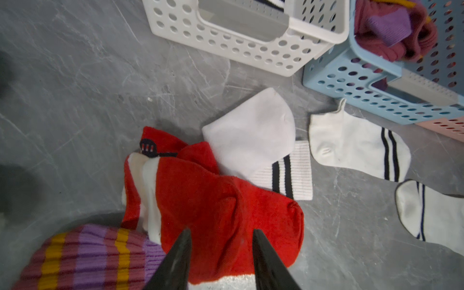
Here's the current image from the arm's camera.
To center the white basket near (308, 33) on the tool axis, the gripper moves 7.7 centimetres right and 10.7 centimetres up.
The arm brings its fingertips to the blue basket near (342, 75) by translating the gripper 14.4 centimetres right, 7.1 centimetres up and 15.0 centimetres forward.
Measured left/right from the fingertips, the white sock near (348, 142) sits 18.7 centimetres right.
The white sock near (348, 142) has a depth from the camera of 24.2 centimetres.
